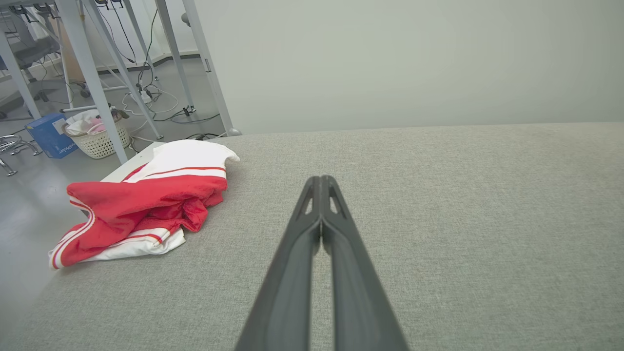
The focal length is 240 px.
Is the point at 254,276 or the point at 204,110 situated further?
the point at 204,110

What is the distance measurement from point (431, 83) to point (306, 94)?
0.327 metres

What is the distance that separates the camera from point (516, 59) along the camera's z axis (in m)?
0.549

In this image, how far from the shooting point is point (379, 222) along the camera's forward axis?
26.9cm

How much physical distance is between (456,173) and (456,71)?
1.298 feet

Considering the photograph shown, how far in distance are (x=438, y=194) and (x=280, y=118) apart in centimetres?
52.9

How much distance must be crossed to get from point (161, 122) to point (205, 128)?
0.357 metres

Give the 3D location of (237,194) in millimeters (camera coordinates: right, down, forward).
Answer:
(-102, 38, 329)

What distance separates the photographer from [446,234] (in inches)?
9.82

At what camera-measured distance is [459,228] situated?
9.95 inches

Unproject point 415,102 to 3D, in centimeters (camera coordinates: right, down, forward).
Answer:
(28.6, -17.7, 64.6)

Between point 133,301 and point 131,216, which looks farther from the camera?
point 131,216

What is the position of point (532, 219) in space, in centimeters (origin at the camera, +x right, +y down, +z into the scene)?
(24.4, 5.8, 25.2)

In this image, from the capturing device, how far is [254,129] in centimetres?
75.8

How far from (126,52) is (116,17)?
0.333 meters

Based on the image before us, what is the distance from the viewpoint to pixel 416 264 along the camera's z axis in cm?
22.8

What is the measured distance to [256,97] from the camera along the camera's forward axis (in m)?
0.687

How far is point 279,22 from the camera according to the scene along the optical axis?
1.834 feet

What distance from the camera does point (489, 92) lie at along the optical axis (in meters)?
0.607

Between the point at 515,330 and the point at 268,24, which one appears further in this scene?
the point at 268,24

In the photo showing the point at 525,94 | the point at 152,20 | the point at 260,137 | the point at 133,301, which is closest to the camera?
the point at 133,301

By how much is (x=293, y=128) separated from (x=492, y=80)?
0.544 metres

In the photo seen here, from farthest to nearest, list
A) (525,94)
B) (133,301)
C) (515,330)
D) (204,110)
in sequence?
(204,110) > (525,94) > (133,301) > (515,330)
